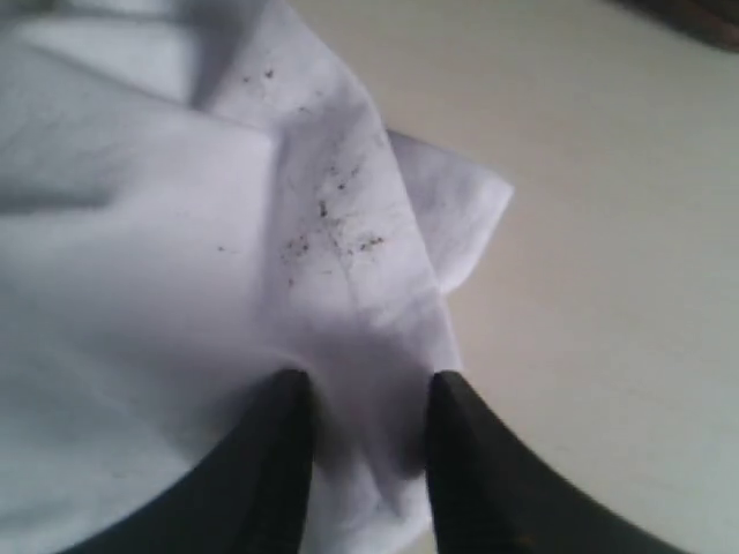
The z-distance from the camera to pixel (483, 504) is 0.074 m.
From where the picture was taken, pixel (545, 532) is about 0.065 m away.
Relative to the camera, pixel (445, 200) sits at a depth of 0.137 m.
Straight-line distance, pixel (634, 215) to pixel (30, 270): 0.143 m.
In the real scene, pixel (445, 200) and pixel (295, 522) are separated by 0.077 m, point to point.
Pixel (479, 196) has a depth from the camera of 0.137 m.
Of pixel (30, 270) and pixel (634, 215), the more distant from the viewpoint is pixel (634, 215).
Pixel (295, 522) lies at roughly 0.098 m from the camera.
